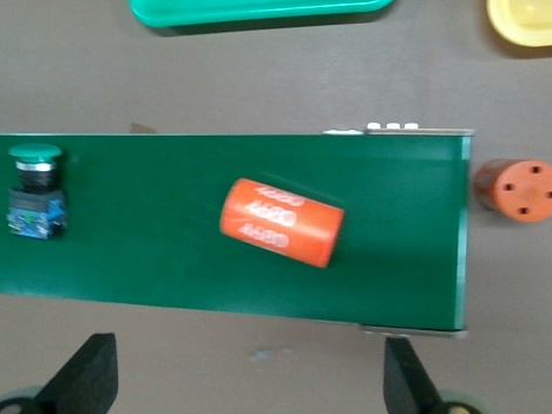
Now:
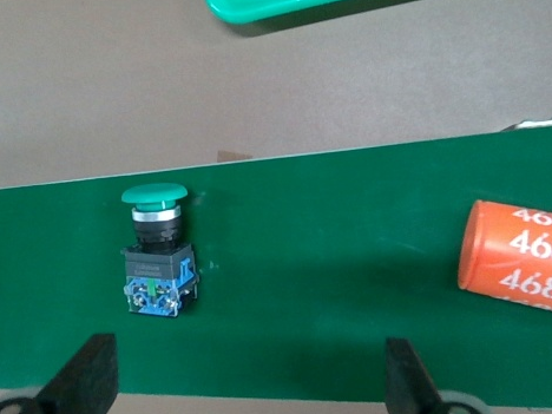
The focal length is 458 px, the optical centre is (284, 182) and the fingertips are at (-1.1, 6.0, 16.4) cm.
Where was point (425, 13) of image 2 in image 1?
[293, 38]
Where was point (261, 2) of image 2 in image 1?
[171, 13]
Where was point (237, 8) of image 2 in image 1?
[152, 15]
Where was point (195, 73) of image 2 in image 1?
[118, 59]
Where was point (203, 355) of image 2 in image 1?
[71, 269]
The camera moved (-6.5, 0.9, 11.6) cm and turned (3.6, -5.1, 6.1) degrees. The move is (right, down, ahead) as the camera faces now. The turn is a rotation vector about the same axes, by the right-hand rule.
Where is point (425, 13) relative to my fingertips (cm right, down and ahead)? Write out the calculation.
Match in image 1: (293, 38)
Lens distortion: small
Corrected for the turn = (293, 38) rotated by (-3.6, 5.1, -6.1) degrees = (320, 66)
Parallax in x = 320 − 425 = -105 px
Pixels from centre = 320 − 284 = 36 px
Depth = (focal length × move right − pixels from centre × move ahead) / parallax = (458 × (-6.5) − 36 × 11.6) / (-105) = (-2977 − 417.6) / (-105) = -3394.6 / (-105) = 32.3 cm
Right of the camera = (x − centre x) × depth / focal length = (425 − 284) × 32.3 / 458 = 9.9 cm
Down from the camera = (y − centre y) × depth / focal length = (13 − 182) × 32.3 / 458 = -11.9 cm
Offset = (right, down, depth) − fingertips = (9.9, -11.9, 32.3) − (-1.1, 6.0, 16.4) = (11.0, -17.9, 15.9) cm
Would the fingertips close on that exact spot? no
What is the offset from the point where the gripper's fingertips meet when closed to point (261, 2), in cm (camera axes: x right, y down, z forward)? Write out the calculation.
Match in image 1: (171, 13)
Lens distortion: small
Corrected for the turn = (171, 13) rotated by (-3.6, 5.1, -6.1) degrees = (200, 58)
Parallax in x = 200 − 261 = -61 px
Pixels from centre = 200 − 284 = -84 px
Depth = (focal length × move right − pixels from centre × move ahead) / parallax = (458 × (-6.5) − (-84) × 11.6) / (-61) = (-2977 − (-974.4)) / (-61) = -2002.6 / (-61) = 32.8 cm
Right of the camera = (x − centre x) × depth / focal length = (261 − 284) × 32.8 / 458 = -1.6 cm
Down from the camera = (y − centre y) × depth / focal length = (2 − 182) × 32.8 / 458 = -12.9 cm
Offset = (right, down, depth) − fingertips = (-1.6, -12.9, 32.8) − (-1.1, 6.0, 16.4) = (-0.5, -18.9, 16.4) cm
Would the fingertips close on that exact spot? no
